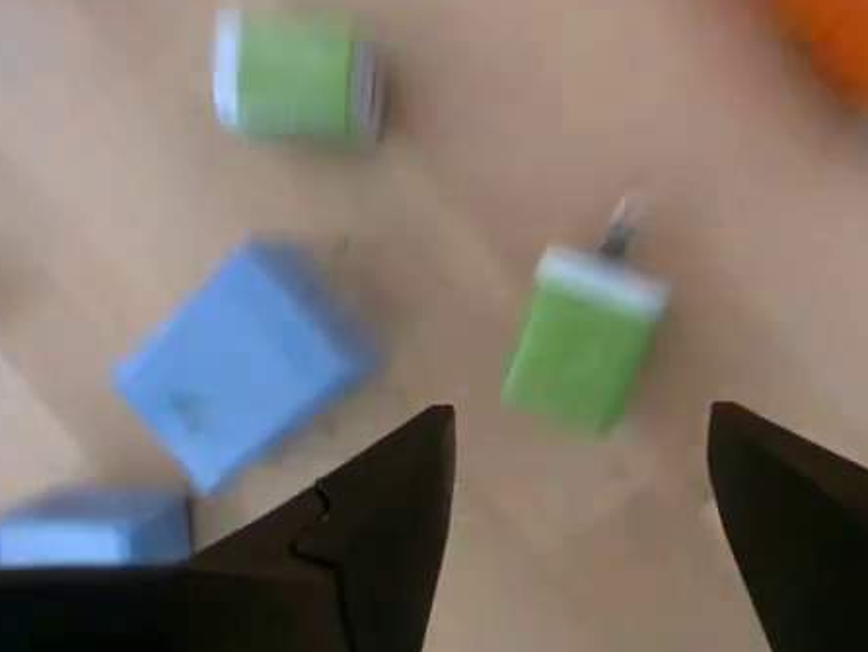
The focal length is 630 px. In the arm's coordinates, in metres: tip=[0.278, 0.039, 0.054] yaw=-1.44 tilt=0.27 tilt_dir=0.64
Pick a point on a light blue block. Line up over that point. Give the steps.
Light blue block: pixel (240, 359)
Going straight down, the gripper lands at: (597, 376)
Error right in the picture ≈ -0.089 m
Error up in the picture ≈ 0.004 m
Picture right, in the arm's axes = (cos(yaw), sin(yaw)) = (cos(-1.44), sin(-1.44)) = (0.130, -0.991)
Picture up, in the arm's axes = (-sin(yaw), cos(yaw)) = (0.991, 0.130)
Move = error right * picture right + error up * picture up = -0.089 * (0.130, -0.991) + 0.004 * (0.991, 0.130) = (-0.008, 0.089) m
New position = tip + move = (0.278, 0.039) + (-0.008, 0.089) = (0.270, 0.128) m
Distance to move = sqrt((-0.008)^2 + 0.089^2) = 0.089 m
Lined up before moving (within 0.02 m)? 0.089 >= 0.02, so no
